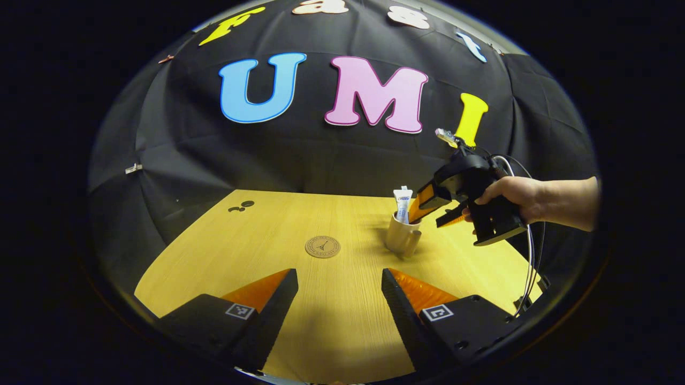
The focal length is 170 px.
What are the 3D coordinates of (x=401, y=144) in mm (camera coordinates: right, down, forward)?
(224, -221, 588)

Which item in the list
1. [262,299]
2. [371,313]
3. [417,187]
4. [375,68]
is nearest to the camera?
[262,299]

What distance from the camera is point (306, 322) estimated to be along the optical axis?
0.703 feet

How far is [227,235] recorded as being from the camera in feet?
1.366

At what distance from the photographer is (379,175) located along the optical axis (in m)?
0.667

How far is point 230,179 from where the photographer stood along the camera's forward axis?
0.640 m

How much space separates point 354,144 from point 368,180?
0.178 m

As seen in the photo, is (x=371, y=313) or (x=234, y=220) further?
(x=234, y=220)

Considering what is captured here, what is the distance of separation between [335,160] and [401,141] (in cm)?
25.9

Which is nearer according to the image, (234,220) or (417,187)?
(234,220)

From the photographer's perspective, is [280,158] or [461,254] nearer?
[461,254]

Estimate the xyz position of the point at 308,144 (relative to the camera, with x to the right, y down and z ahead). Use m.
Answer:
(-0.120, -0.214, 0.583)

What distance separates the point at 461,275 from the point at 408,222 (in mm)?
212

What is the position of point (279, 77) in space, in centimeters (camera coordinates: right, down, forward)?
(-21.1, -45.5, 41.2)

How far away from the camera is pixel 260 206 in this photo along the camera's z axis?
1.949ft

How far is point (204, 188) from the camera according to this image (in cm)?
60.4

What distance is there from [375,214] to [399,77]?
573 millimetres

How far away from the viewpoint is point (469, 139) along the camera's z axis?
22.05 inches

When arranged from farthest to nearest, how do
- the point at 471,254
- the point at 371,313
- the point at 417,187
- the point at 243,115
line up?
the point at 417,187
the point at 243,115
the point at 471,254
the point at 371,313

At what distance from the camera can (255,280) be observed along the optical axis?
0.290m

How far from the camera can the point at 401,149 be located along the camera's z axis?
0.600 meters

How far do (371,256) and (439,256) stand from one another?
0.616ft

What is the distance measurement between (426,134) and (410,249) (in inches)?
19.06
